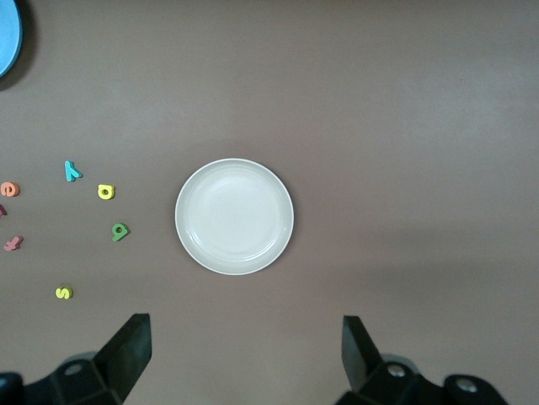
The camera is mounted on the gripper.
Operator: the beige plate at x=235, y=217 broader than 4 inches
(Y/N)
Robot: Y.
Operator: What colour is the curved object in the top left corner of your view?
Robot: It is blue.
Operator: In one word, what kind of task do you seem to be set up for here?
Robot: Manipulation
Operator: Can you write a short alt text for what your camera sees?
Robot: A white plate sits on a grey-brown surface beside several small colourful letter shapes, with dark gripper fingers at the bottom and part of a blue round object in the corner.
